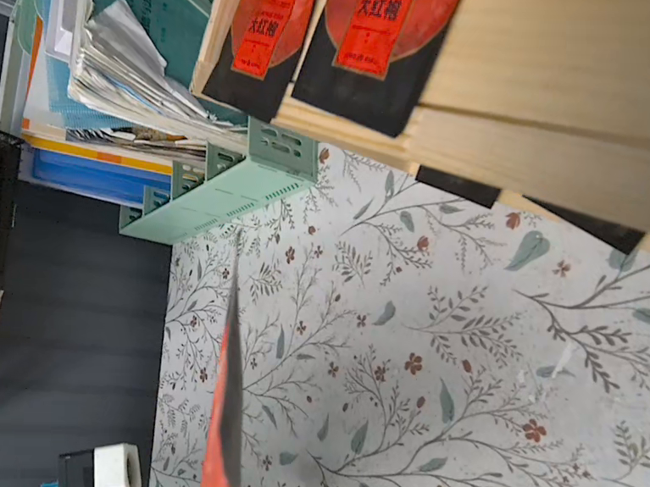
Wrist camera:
1. Point (59, 116): how much farther than point (518, 357) in metres?
about 0.140 m
2. Point (219, 201): how much farther than point (519, 457) in metres?
about 0.254 m
3. Where along the depth axis is point (97, 467), counting from the camera in metres?
about 0.324 m
